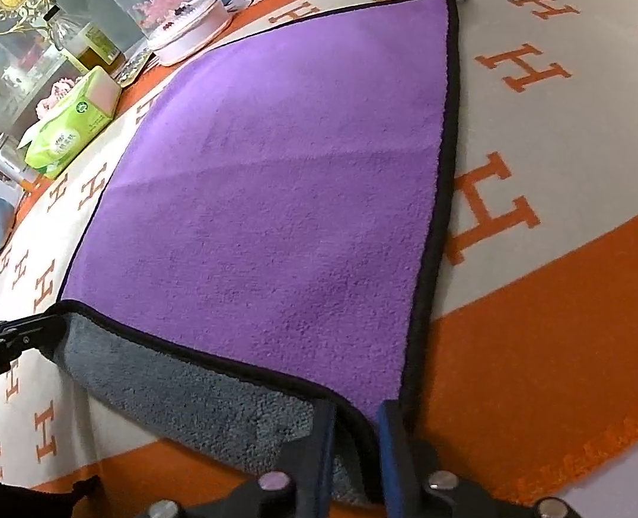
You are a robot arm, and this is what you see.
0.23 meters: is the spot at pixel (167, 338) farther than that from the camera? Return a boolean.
false

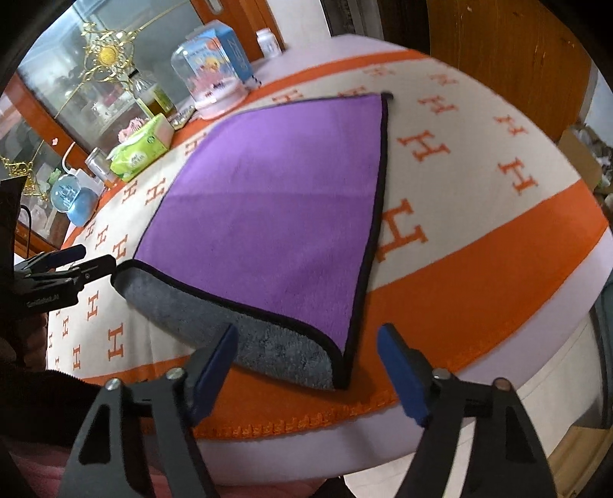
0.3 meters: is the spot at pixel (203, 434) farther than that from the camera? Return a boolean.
false

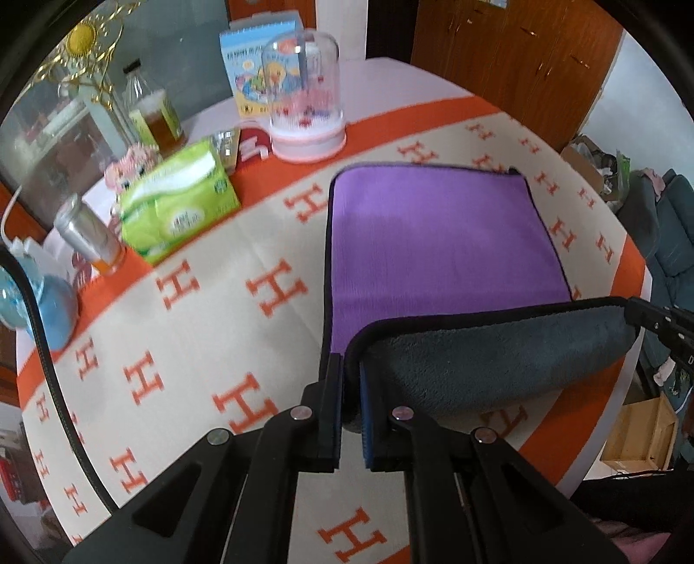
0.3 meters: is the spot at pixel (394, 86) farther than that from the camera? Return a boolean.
true

